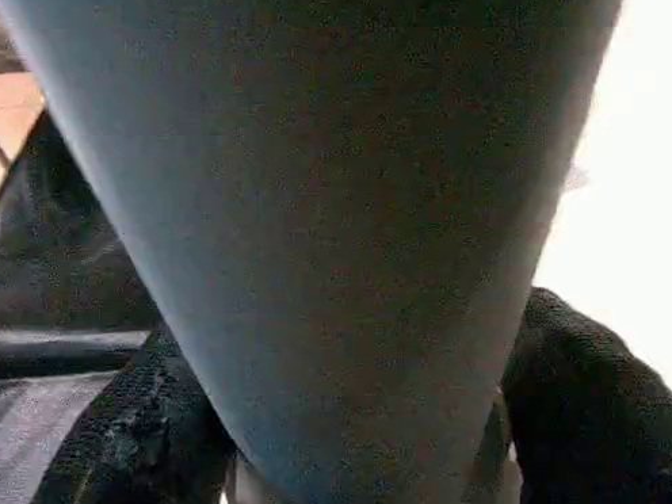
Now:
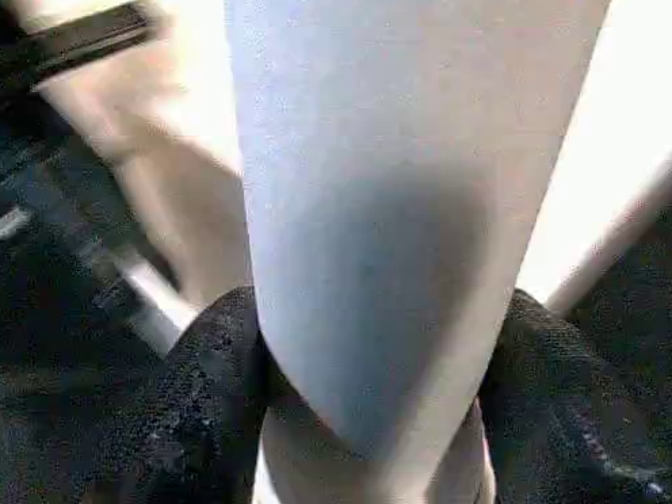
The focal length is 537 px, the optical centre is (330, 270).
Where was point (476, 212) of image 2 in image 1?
moved
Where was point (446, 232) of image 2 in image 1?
moved
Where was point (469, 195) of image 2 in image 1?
moved
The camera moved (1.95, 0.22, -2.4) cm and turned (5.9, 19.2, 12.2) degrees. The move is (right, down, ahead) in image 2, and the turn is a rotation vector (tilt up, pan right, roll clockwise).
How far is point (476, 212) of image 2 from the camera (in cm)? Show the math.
In image 1: it moved, so can't triangulate
Depth by eye ≈ 6.2 cm
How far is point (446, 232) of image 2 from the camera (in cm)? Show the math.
In image 1: it moved, so can't triangulate
Depth by eye ≈ 6.3 cm
